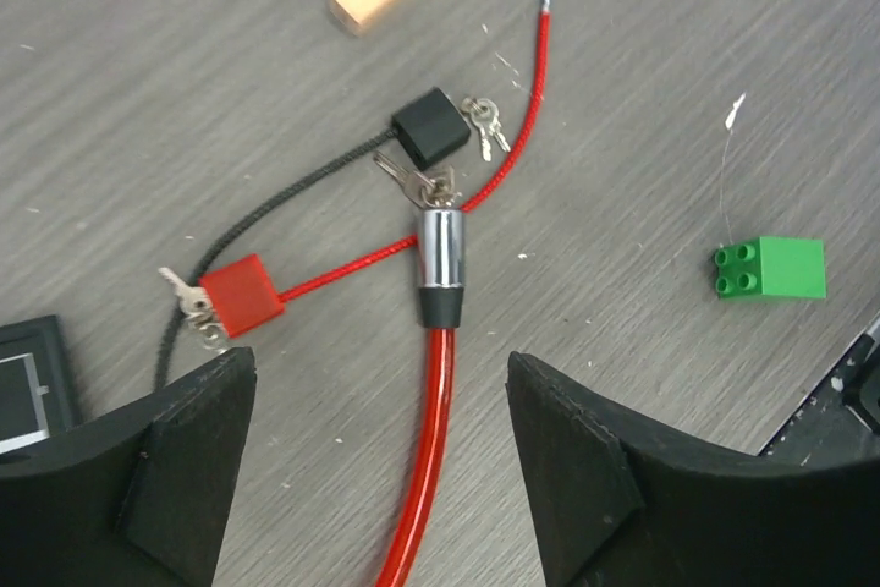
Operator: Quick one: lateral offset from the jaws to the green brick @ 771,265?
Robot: right 20.9 centimetres
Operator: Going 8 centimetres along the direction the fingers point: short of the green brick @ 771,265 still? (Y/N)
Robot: Y
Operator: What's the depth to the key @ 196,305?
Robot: roughly 26.4 centimetres
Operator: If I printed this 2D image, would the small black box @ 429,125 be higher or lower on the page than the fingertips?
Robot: higher
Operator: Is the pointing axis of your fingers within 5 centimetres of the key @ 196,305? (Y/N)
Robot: N
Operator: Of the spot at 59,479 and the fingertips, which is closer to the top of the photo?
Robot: the fingertips
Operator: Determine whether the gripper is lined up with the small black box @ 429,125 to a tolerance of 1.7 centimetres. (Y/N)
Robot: N
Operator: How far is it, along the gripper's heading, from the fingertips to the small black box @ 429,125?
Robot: roughly 16.6 centimetres
